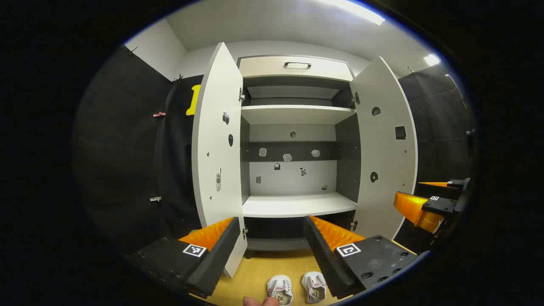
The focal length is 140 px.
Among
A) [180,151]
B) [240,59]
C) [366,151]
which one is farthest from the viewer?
[180,151]

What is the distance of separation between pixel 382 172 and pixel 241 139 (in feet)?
1.790

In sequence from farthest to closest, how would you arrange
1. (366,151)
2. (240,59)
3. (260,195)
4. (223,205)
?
(260,195)
(240,59)
(366,151)
(223,205)

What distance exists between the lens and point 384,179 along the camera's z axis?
295 mm

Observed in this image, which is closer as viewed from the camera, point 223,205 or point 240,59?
point 223,205

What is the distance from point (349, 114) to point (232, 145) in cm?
50.0

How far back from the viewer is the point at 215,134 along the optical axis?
0.286m

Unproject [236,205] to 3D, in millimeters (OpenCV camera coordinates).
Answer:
(-117, 195, 409)

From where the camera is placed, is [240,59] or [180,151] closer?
[240,59]

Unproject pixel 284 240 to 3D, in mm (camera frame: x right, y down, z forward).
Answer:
(55, 434, 487)

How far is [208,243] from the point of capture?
82 mm

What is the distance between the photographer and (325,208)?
46.9cm

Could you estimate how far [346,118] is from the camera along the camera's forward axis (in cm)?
56.5

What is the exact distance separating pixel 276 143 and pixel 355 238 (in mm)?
663

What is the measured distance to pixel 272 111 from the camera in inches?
21.13

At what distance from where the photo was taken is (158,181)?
725 millimetres

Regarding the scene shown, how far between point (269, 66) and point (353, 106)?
40.8cm

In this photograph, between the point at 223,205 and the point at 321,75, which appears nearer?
the point at 223,205

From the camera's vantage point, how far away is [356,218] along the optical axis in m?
0.405

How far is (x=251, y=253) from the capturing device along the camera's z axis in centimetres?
46.3

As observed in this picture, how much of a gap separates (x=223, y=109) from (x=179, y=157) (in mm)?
749

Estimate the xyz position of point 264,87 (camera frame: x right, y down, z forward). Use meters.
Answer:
(-0.038, -0.370, 0.597)

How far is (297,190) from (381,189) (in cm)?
46.9
